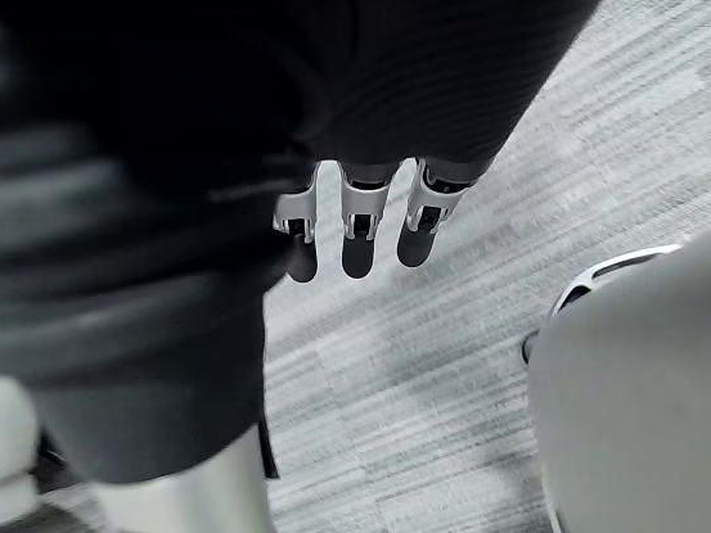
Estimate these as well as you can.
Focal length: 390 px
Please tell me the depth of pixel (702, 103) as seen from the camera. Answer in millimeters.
Around 477 millimeters.
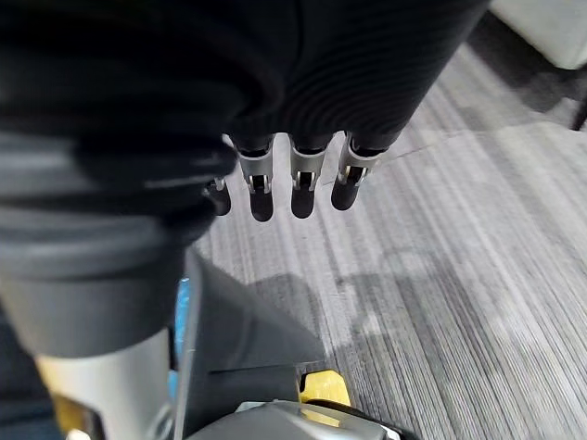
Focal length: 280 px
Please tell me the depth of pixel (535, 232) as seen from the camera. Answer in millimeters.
Around 467 millimeters.
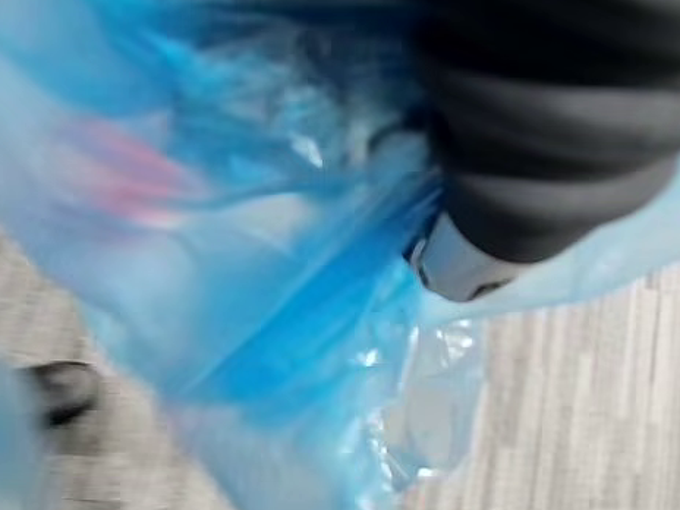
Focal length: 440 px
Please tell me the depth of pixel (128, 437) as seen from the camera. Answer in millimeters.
Around 544 millimeters.
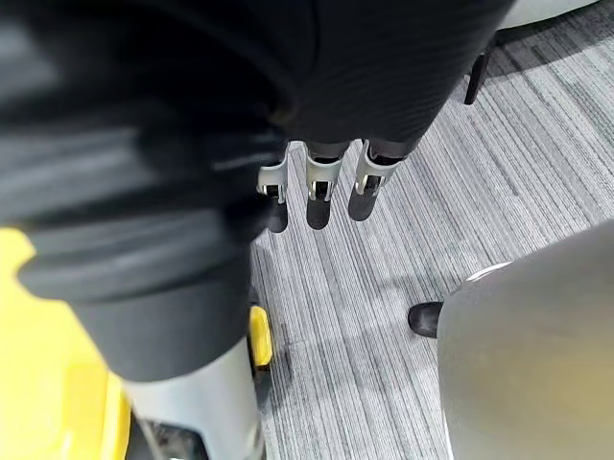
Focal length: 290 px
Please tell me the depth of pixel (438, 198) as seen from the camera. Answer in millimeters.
Around 583 millimeters.
